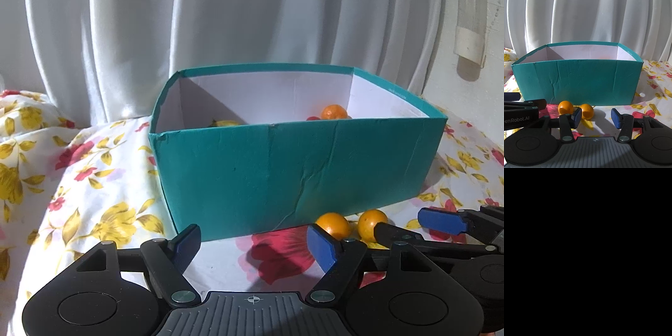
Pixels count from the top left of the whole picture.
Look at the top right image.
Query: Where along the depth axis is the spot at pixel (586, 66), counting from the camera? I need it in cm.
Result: It's about 16.4 centimeters away.
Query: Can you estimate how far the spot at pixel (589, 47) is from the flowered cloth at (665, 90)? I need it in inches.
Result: Roughly 12.6 inches in a straight line.
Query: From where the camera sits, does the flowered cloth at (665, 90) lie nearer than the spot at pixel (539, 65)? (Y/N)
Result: N
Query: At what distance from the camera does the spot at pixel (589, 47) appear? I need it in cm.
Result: The depth is 34.3 centimeters.
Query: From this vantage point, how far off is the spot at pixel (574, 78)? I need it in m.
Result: 0.178 meters, roughly.
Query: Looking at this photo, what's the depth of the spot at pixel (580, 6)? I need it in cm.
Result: Roughly 34.8 centimeters from the viewpoint.
